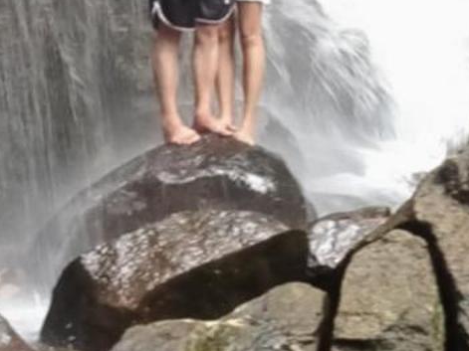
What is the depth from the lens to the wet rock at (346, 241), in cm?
570.3
